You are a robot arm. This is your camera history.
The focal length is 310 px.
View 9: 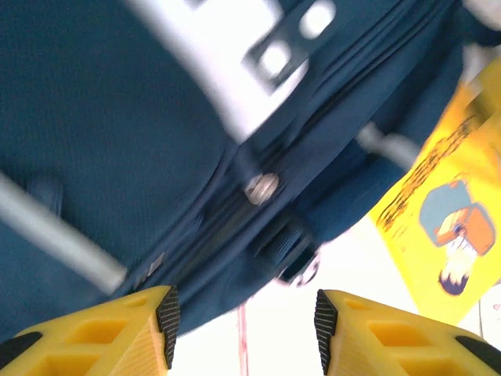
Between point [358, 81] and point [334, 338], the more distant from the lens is point [358, 81].
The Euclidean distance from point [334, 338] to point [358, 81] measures 15.6 cm.
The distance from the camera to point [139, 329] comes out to 6.6 cm.
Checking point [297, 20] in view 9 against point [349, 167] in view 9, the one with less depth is point [297, 20] in view 9.
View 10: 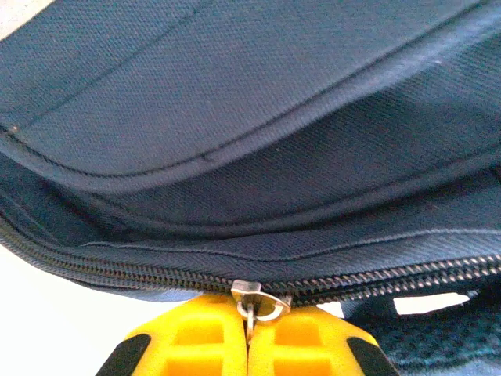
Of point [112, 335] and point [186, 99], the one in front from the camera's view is point [186, 99].
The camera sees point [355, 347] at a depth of 6.0 cm.
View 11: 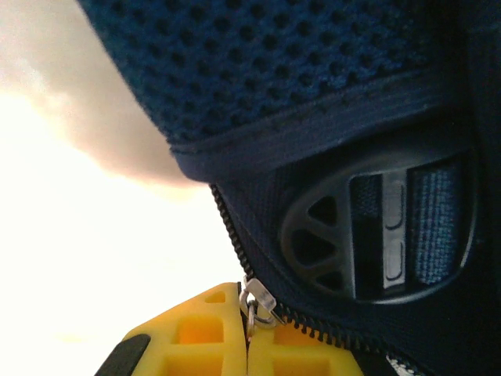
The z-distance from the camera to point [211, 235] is 13.0 cm.
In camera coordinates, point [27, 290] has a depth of 13.4 cm.
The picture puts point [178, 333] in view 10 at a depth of 6.7 cm.
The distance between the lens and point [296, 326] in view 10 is 7.2 cm.
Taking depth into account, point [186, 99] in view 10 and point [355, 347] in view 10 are 8.3 cm apart.
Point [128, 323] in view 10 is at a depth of 21.5 cm.
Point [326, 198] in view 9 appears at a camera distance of 19.0 cm.
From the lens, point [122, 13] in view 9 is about 14.4 cm away.
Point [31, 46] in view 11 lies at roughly 9.1 cm from the camera.
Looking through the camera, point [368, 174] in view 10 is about 10.8 cm away.
